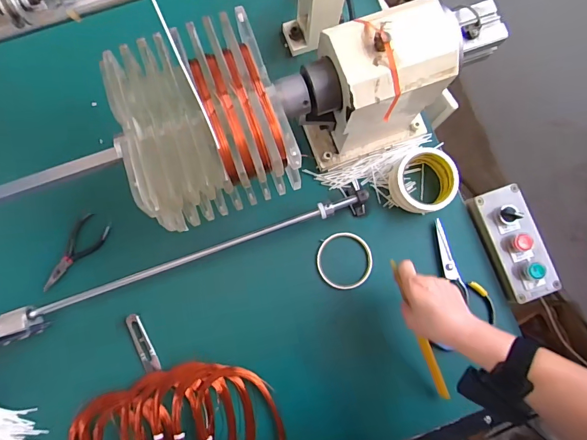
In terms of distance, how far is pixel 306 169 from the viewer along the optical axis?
0.623 meters

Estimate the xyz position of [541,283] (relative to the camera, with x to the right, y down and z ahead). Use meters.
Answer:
(0.388, 0.099, 0.597)

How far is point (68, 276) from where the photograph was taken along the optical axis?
1.947ft

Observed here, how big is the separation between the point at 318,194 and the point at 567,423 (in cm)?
41.4

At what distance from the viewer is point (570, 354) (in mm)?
1286

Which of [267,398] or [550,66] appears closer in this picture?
[267,398]

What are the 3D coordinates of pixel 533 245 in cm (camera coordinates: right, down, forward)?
(37.5, 4.0, 59.6)

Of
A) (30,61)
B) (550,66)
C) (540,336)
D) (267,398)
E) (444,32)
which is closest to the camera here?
(444,32)

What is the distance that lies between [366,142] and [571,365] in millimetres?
388

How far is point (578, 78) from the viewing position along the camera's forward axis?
1177mm

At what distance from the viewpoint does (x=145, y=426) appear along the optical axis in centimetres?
55.0

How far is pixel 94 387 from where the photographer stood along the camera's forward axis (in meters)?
0.710

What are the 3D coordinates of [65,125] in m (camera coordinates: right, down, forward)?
(-0.431, -0.180, 0.721)

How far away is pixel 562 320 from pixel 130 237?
1.574 meters

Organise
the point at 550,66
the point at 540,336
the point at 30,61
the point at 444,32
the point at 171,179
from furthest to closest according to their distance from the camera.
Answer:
the point at 540,336 → the point at 550,66 → the point at 30,61 → the point at 444,32 → the point at 171,179

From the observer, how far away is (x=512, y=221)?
600mm

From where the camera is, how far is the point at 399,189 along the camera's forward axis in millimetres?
596

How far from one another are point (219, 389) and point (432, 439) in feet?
1.091

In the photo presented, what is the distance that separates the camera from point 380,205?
24.39 inches

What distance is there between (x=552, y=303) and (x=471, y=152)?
667 millimetres

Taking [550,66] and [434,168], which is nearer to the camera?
[434,168]

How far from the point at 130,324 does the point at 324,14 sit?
53.0cm

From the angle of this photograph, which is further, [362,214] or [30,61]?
[30,61]
